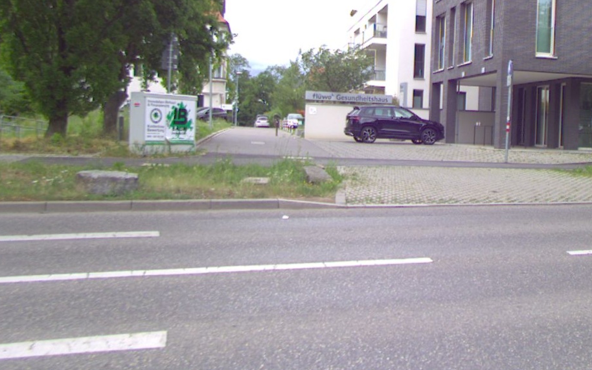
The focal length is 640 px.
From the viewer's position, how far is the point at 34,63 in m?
17.1

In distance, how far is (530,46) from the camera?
74.7 feet

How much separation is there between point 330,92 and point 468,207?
23.0 meters

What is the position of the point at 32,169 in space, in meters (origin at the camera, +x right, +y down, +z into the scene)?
(-4.39, -0.28, 11.51)

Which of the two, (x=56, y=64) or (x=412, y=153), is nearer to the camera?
(x=56, y=64)

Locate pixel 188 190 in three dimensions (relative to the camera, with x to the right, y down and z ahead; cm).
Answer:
(-153, 6, 968)

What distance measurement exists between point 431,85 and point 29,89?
20389mm

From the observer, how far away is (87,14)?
16182 mm

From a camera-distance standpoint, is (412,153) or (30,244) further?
(412,153)

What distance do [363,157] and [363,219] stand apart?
32.2 ft

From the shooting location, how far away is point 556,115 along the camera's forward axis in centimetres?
2592

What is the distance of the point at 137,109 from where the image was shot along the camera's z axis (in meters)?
15.9

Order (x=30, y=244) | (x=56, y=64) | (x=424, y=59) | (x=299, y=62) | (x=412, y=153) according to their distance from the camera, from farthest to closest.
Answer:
(x=424, y=59) → (x=299, y=62) → (x=412, y=153) → (x=56, y=64) → (x=30, y=244)

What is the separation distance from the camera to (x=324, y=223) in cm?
801

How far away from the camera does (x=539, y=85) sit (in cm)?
2801

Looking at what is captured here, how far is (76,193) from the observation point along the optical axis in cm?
903

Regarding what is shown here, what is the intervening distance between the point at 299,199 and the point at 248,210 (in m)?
1.16

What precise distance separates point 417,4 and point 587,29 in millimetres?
17552

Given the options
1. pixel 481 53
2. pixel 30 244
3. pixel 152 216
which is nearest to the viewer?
pixel 30 244

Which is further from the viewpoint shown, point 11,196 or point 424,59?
point 424,59

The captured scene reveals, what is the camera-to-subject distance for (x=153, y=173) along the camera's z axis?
39.0ft

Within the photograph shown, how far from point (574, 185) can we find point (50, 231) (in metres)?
9.36

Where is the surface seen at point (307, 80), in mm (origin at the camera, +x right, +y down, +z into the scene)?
(617, -4996, 31932)
